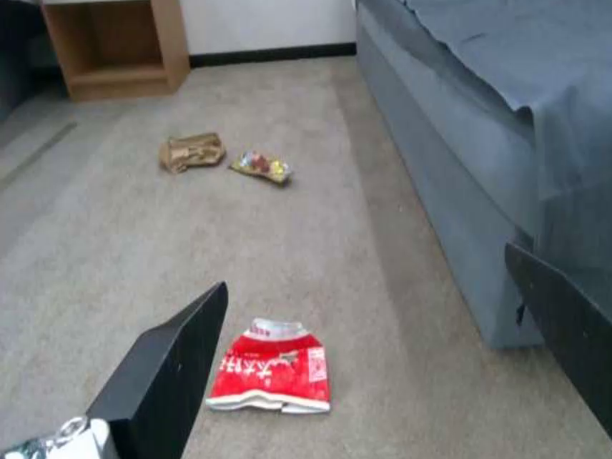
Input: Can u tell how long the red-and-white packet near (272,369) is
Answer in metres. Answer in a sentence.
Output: I'd put the red-and-white packet near (272,369) at 0.150m.
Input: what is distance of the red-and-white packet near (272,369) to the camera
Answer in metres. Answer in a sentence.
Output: I'd say 0.498m.
